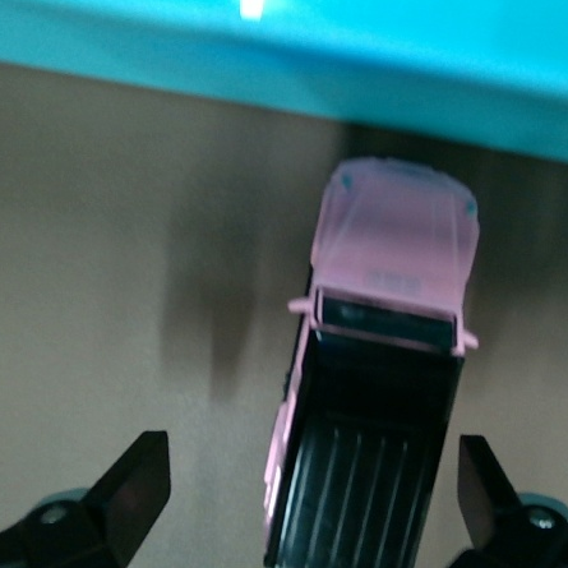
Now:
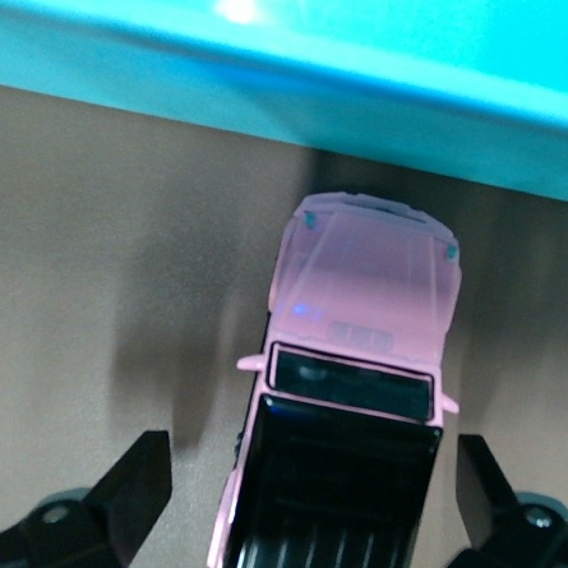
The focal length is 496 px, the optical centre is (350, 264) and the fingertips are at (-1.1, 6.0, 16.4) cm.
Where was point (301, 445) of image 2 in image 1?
[344, 371]
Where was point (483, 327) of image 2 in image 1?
[492, 279]
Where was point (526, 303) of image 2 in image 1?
[534, 257]
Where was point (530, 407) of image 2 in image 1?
[535, 358]
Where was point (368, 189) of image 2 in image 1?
[396, 155]
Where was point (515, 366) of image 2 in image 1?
[521, 316]
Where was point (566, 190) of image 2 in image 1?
out of view
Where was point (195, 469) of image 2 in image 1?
[248, 405]
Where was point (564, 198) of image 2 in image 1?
out of view
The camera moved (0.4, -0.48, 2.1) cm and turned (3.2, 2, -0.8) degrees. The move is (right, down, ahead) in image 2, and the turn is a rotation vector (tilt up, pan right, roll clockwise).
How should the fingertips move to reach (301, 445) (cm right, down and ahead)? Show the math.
Match in image 1: (344, 371)
Lens distortion: small
With the camera's turn undone = (344, 371) rotated by (-3.2, -2, 0.8) degrees = (325, 400)
Disparity in y = 400 - 445 = -45 px
Pixels from centre = 400 - 264 = 136 px
Depth = (focal length * move down - pixels from centre * move ahead) / disparity = (496 * (-0.48) - 136 * 2.1) / (-45) = (-238.08 - 285.6) / (-45) = -523.68 / (-45) = 11.6 cm
Right of the camera = (x - centre x) * depth / focal length = (301 - 350) * 11.6 / 496 = -1.1 cm
Down from the camera = (y - centre y) * depth / focal length = (445 - 264) * 11.6 / 496 = 4.2 cm
From the fingertips = (right, down, depth) - fingertips = (-1.1, 4.2, 11.6) - (-1.1, 6.0, 16.4) = (0.0, -1.8, -4.8) cm
Would closing now pinch that exact spot? no
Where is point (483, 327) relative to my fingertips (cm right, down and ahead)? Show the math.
Match in image 1: (492, 279)
Lens distortion: small
With the camera's turn undone = (492, 279) rotated by (-3.2, -2, 0.8) degrees = (473, 308)
Disparity in y = 308 - 327 = -19 px
Pixels from centre = 308 - 264 = 44 px
Depth = (focal length * move down - pixels from centre * move ahead) / disparity = (496 * (-0.48) - 44 * 2.1) / (-19) = (-238.08 - 92.4) / (-19) = -330.48 / (-19) = 17.4 cm
Right of the camera = (x - centre x) * depth / focal length = (483 - 350) * 17.4 / 496 = 4.7 cm
Down from the camera = (y - centre y) * depth / focal length = (327 - 264) * 17.4 / 496 = 2.2 cm
From the fingertips = (right, down, depth) - fingertips = (4.7, 2.2, 17.4) - (-1.1, 6.0, 16.4) = (5.8, -3.8, 1.0) cm
Would closing now pinch that exact spot? no
